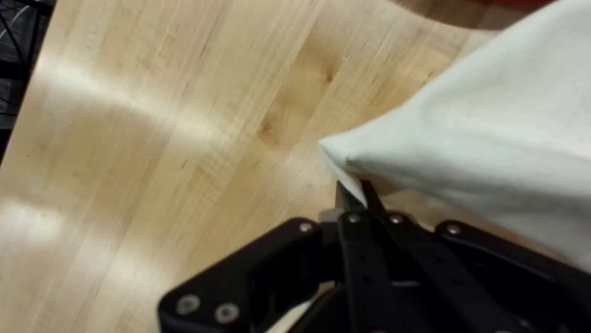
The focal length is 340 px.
Distance (the spot at pixel (411,243), the cream cloth at pixel (498,129)) ... 9.8 centimeters
the spot at pixel (45,103) distance to camera ... 25.8 centimeters
viewer distance to the cream cloth at pixel (498,129) ... 16.6 centimeters
the spot at pixel (115,290) range from camera ... 26.3 centimeters
camera depth of the spot at pixel (250,194) ... 22.8 centimeters
the spot at pixel (89,234)–the spot at pixel (250,194) distance ... 13.8 centimeters
